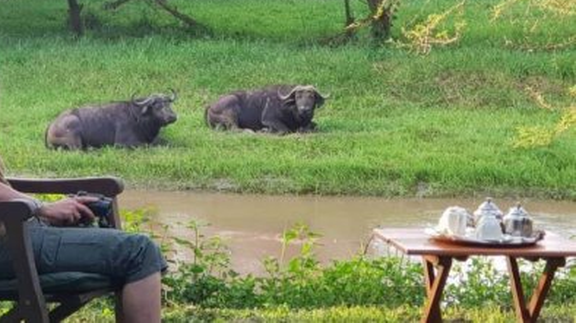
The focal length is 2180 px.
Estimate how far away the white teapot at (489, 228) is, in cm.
743.6
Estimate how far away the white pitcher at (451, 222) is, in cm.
751.9
